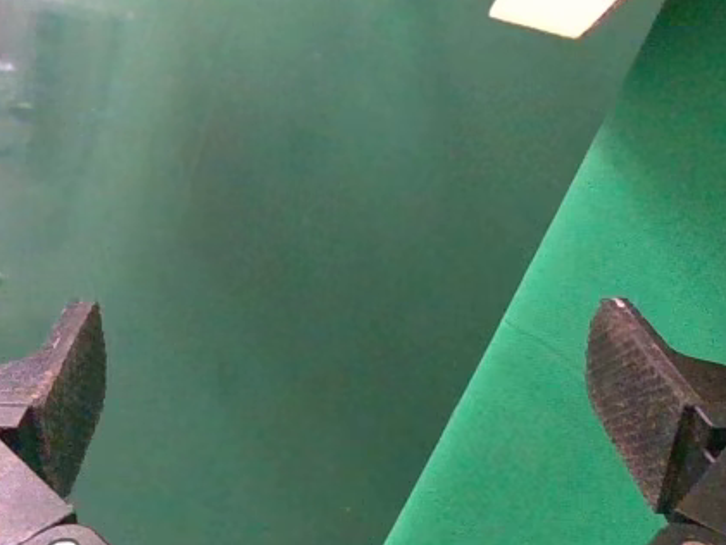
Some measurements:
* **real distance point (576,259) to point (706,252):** 2.0 in
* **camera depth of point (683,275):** 11.1 in
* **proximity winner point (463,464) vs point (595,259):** point (595,259)
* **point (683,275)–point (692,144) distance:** 1.9 in
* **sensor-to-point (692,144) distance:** 11.0 in
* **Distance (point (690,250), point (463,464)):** 5.8 in
